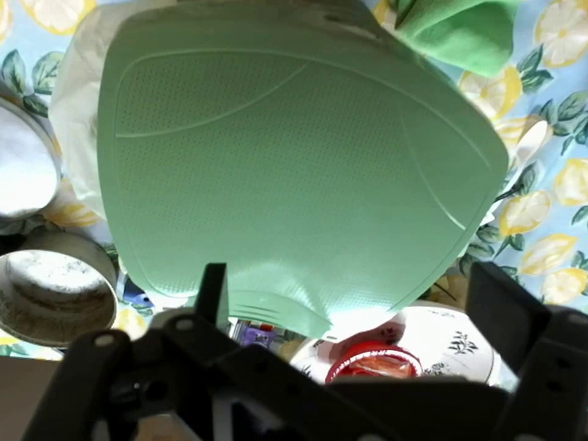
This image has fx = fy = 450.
Find the distance between the surface at column 59, row 192 and the pot @ column 48, row 291. Use metres.
=> 0.17
Which is the closer of the two, the pot @ column 48, row 291 or the surface at column 483, row 90?
=> surface at column 483, row 90
What's the length of the vector from the surface at column 39, row 179 to the surface at column 292, row 204? Use metres.
=> 0.35
